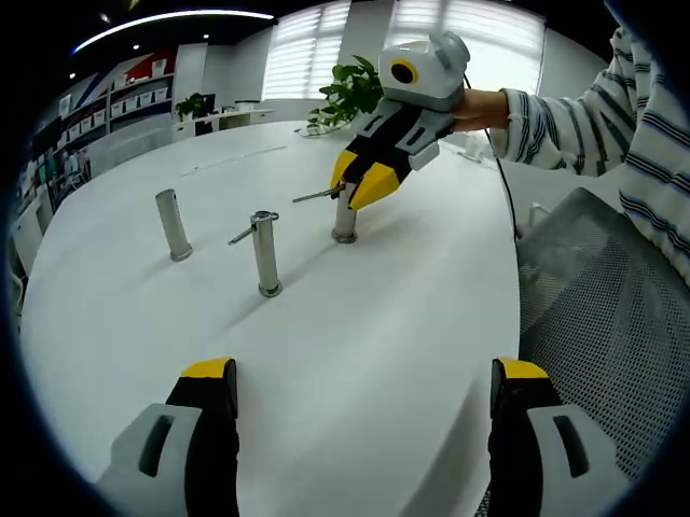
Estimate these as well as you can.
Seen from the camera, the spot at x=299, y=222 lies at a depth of 25 centimeters.
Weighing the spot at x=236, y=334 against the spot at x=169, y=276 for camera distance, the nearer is the spot at x=236, y=334.
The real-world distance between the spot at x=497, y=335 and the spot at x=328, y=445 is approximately 16 centimeters.
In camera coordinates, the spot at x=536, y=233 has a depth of 28 centimeters.
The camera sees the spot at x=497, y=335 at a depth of 17 centimeters.
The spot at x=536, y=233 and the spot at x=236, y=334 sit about 41 centimeters from each other.
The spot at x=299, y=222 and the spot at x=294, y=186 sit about 11 centimeters from each other.
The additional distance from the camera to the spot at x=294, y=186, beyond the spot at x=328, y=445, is 24 centimeters.
